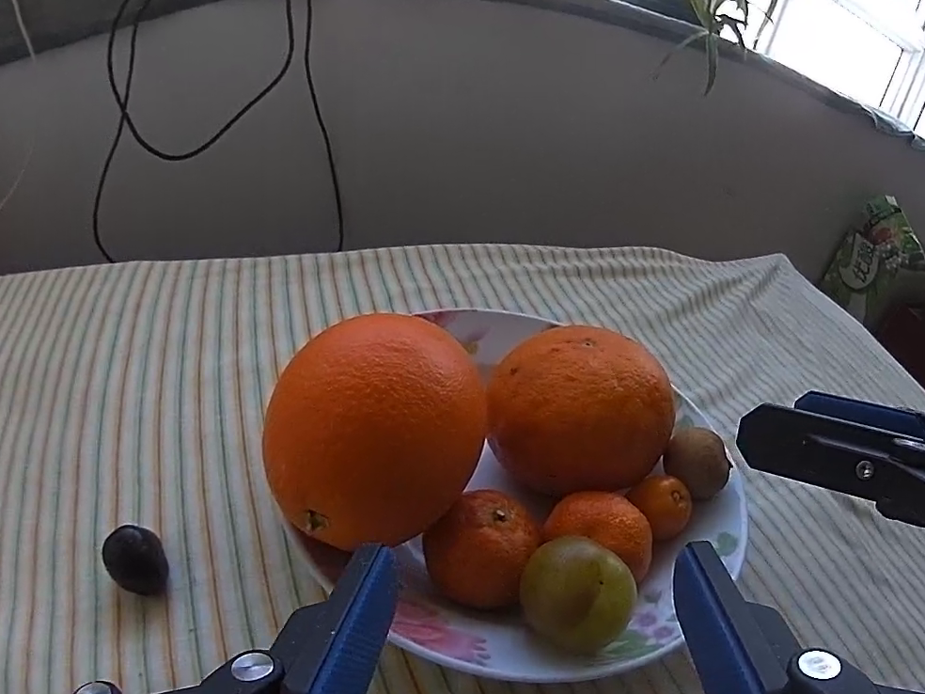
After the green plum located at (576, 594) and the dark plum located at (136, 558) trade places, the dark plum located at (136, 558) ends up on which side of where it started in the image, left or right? right
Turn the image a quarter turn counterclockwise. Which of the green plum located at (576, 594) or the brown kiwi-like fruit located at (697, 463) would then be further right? the green plum
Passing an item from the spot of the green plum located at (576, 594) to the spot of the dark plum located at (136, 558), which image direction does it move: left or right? left
